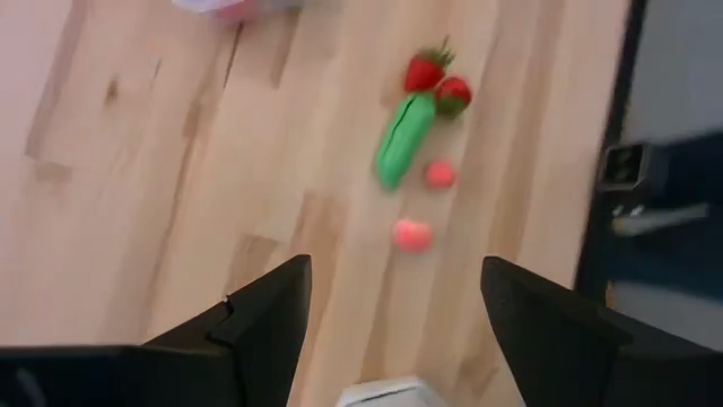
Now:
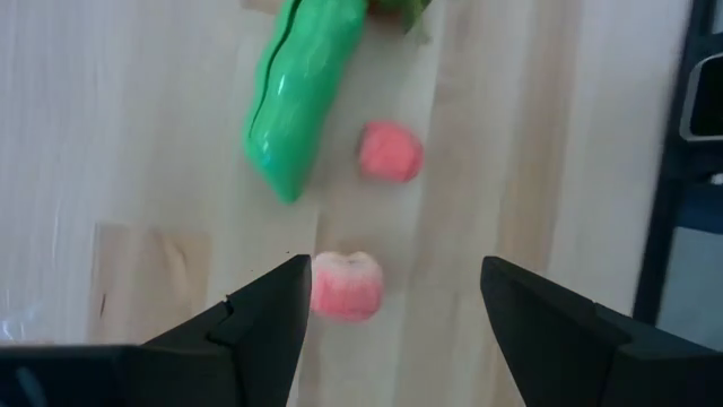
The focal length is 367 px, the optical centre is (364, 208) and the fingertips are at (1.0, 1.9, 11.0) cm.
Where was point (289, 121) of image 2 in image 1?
[399, 154]
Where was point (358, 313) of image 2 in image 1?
[416, 251]
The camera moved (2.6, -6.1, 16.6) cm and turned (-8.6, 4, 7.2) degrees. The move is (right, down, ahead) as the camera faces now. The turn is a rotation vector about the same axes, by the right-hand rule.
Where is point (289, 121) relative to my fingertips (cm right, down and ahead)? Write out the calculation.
In image 1: (399, 154)
Lens distortion: small
Corrected for the turn = (399, 154) rotated by (8.6, -4, -7.2) degrees = (363, 94)
Parallax in x = 363 − 289 = 74 px
Pixels from centre = 363 − 364 = -1 px
Depth = (focal length × move right − pixels from centre × move ahead) ÷ parallax = (367 × 2.6 − (-1) × 16.6) ÷ 74 = (954.2 − (-16.6)) ÷ 74 = 970.8 ÷ 74 = 13.1 cm
Right of the camera = (x − centre x) × depth ÷ focal length = (289 − 364) × 13.1 ÷ 367 = -2.7 cm
Down from the camera = (y − centre y) × depth ÷ focal length = (121 − 208) × 13.1 ÷ 367 = -3.1 cm
Offset = (right, down, depth) − fingertips = (-2.7, -3.1, 13.1) − (1.0, 1.9, 11.0) = (-3.7, -5.0, 2.1) cm
Between the fingers? no
